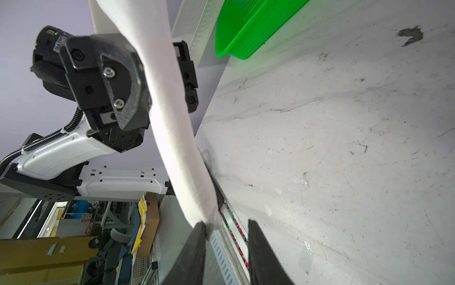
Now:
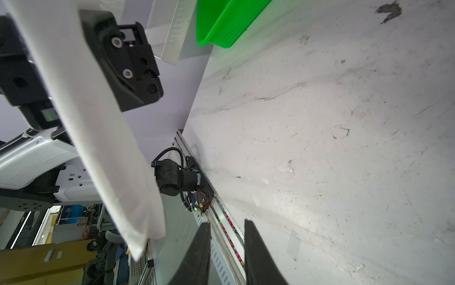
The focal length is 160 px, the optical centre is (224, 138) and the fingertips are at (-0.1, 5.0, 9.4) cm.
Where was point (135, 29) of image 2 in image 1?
[180, 46]
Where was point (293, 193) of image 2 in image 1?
[307, 205]
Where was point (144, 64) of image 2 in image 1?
[186, 77]
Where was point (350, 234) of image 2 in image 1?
[367, 251]
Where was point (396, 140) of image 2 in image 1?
[416, 160]
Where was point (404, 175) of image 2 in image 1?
[424, 195]
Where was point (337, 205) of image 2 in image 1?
[353, 221]
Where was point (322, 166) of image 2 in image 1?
[339, 181]
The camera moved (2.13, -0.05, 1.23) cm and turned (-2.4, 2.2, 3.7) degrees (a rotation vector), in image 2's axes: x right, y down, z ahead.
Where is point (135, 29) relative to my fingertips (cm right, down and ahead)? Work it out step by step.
Same point in image 1: (180, 46)
Lens distortion: small
With the camera's turn undone = (180, 46) rotated by (2.4, -2.2, -3.7) degrees = (166, 39)
Shift in x = 166 − 135 = 31 px
Pixels from centre = 166 − 224 = -58 px
Depth = (focal length × move right − pixels from centre × move ahead) / shift = (160 × 2.13 − (-58) × 1.23) / 31 = (340.8 − (-71.34)) / 31 = 412.14 / 31 = 13.3 cm
Right of the camera ≈ -7.5 cm
Down from the camera ≈ -8.5 cm
From the fingertips = (right, down, depth) − fingertips = (-7.5, -8.5, 13.3) − (-0.1, 5.0, 9.4) = (-7.4, -13.5, 3.9) cm
Between the fingers? no
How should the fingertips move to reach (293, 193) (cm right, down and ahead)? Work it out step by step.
Same point in image 1: (307, 205)
Lens distortion: small
With the camera's turn undone = (307, 205) rotated by (2.4, -2.2, -3.7) degrees = (302, 191)
Shift in x = 302 − 293 = 9 px, too small to triangulate
Estimated depth ≈ 28.2 cm
Right of the camera ≈ 12.0 cm
Down from the camera ≈ 9.1 cm
From the fingertips = (right, down, depth) − fingertips = (12.0, 9.1, 28.2) − (-0.1, 5.0, 9.4) = (12.1, 4.1, 18.8) cm
Between the fingers? no
